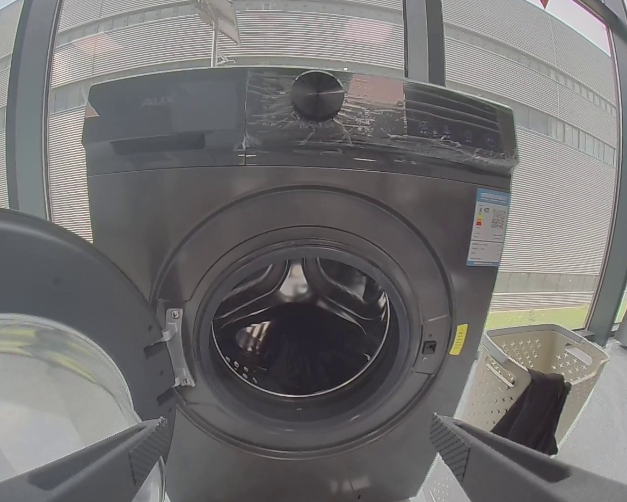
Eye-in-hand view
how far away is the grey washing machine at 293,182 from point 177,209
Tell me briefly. approx 0.145 meters
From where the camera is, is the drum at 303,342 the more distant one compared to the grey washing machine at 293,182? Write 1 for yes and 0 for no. 1
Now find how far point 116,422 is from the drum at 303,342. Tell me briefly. approx 0.414 meters
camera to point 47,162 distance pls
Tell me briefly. 0.834 meters, roughly.
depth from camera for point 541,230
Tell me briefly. Maybe 1.127 meters.
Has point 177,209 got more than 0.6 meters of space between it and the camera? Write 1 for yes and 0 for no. 0
